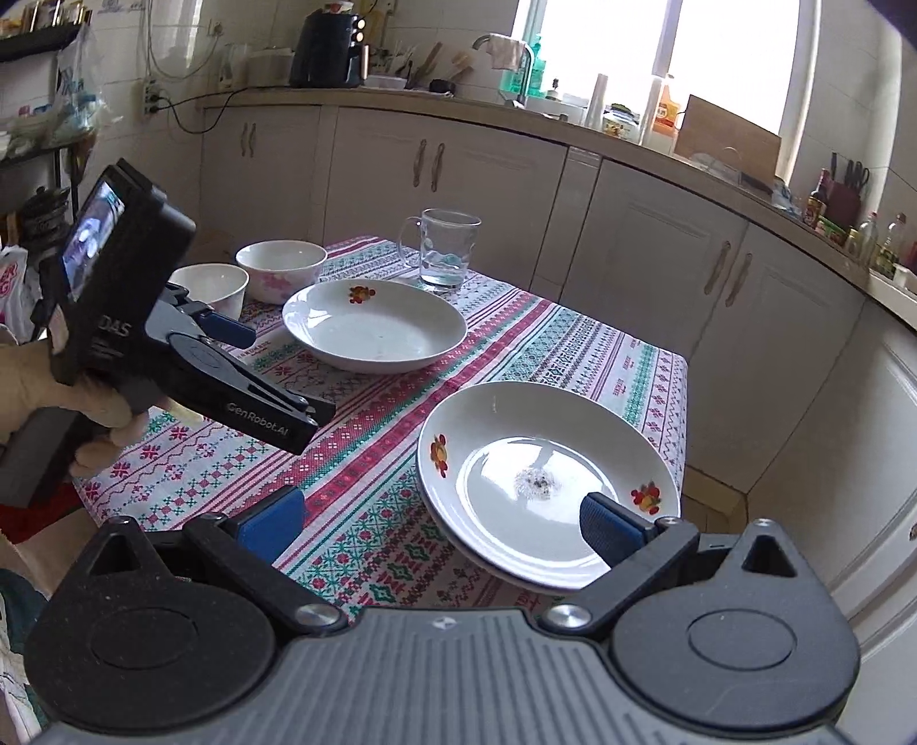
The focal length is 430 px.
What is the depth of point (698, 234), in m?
0.813
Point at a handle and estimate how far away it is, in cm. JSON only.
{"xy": [743, 273], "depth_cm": 78.8}
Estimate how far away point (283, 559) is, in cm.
21.7
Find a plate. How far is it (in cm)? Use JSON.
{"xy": [377, 327], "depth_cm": 44.7}
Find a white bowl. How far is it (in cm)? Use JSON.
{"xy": [275, 285], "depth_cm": 42.3}
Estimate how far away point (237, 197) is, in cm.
148.7
